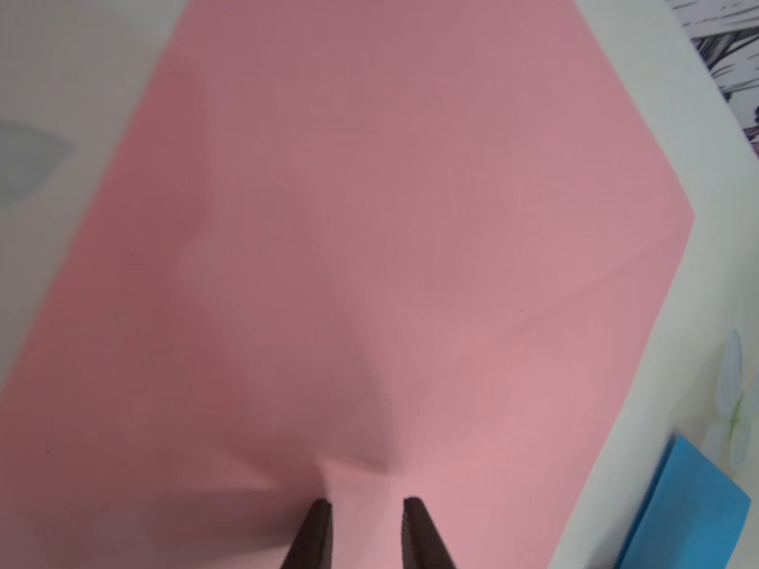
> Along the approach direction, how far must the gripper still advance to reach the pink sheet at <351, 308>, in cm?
1.9 cm.
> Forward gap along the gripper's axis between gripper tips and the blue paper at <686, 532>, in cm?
9.0 cm.
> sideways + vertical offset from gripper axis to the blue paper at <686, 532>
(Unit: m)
0.203 m to the right, 0.139 m down.
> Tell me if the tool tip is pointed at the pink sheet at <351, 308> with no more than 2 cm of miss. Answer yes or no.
No.
